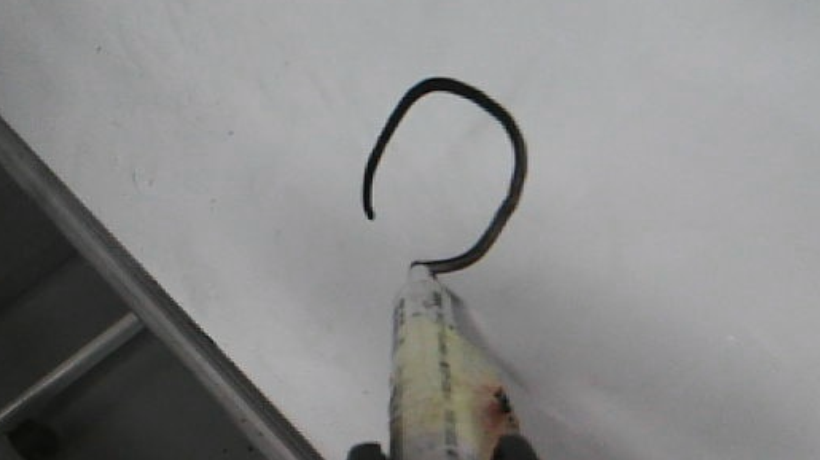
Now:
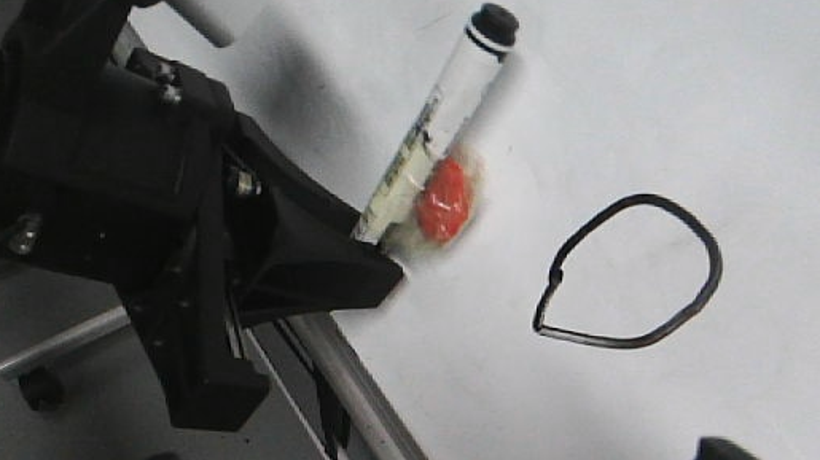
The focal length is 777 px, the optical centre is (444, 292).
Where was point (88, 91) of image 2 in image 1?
moved
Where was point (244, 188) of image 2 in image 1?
moved
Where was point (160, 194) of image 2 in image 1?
moved
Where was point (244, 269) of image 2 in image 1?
moved
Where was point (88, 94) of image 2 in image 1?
moved
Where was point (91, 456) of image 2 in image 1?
out of view
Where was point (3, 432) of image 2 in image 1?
out of view
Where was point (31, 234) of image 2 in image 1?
moved
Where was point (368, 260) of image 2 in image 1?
moved
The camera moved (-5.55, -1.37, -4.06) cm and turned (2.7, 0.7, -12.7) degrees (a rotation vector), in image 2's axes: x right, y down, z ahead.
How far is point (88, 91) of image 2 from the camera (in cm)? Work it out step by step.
Same point in image 1: it moved, so can't triangulate
Depth by eye ~ 20.3 cm
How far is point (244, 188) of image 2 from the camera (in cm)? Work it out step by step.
Same point in image 1: it moved, so can't triangulate
Depth by eye ~ 25.2 cm
